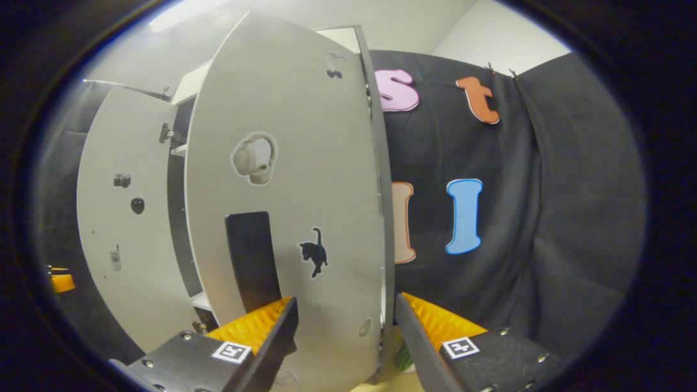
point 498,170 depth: 66.5 centimetres
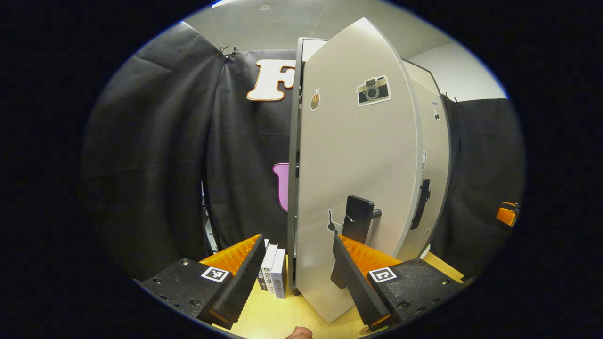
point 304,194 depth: 29.5 centimetres
